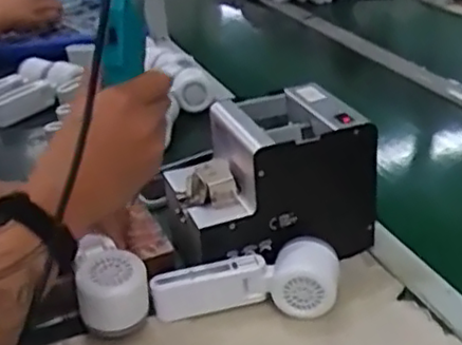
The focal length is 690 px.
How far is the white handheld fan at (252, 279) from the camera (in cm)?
63.1
